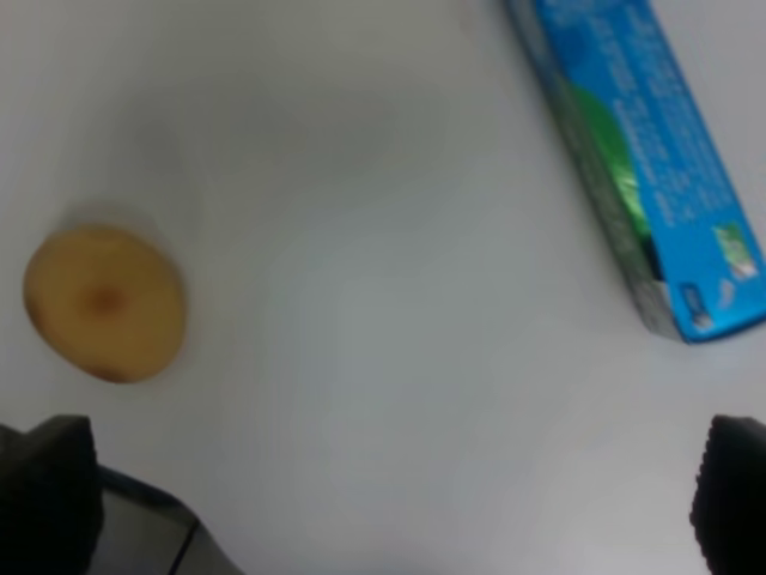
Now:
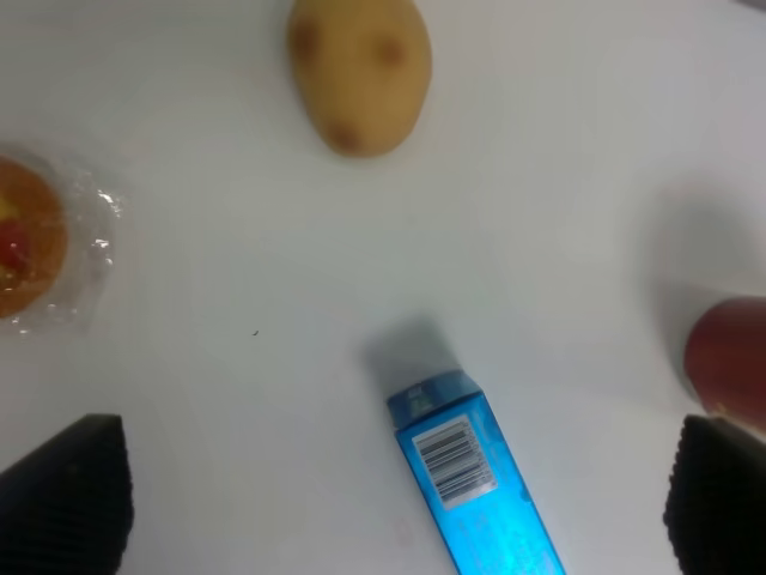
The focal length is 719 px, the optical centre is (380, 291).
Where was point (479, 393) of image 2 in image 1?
out of view
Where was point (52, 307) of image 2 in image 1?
out of view
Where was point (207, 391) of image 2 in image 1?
out of view
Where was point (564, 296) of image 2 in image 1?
out of view
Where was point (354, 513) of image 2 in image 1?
out of view
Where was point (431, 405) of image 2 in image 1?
out of view
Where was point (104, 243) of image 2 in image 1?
out of view
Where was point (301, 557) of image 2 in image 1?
[371, 43]
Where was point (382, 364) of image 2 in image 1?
out of view
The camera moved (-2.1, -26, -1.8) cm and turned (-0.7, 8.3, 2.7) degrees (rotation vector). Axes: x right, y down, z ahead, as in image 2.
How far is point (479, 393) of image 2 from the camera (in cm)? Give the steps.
Same point in image 1: out of view, so can't triangulate
Depth ≈ 31.7 cm
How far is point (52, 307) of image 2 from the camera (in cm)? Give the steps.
Same point in image 1: out of view, so can't triangulate
Depth ≈ 33.9 cm
